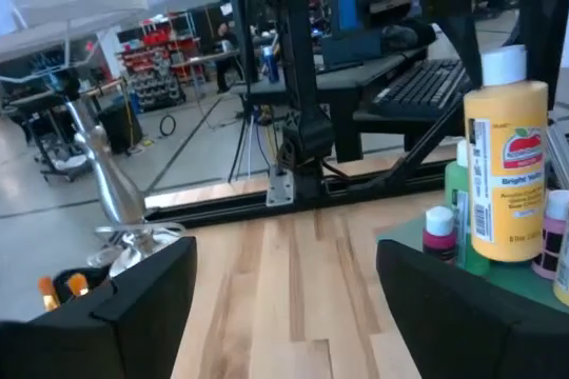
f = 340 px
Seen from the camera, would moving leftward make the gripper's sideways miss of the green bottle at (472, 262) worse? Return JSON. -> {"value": "yes"}
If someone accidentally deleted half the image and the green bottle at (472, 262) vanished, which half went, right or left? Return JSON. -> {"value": "right"}
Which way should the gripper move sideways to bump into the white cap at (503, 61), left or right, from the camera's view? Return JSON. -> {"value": "right"}
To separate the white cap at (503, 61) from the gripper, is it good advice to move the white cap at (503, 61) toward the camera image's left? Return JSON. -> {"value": "no"}
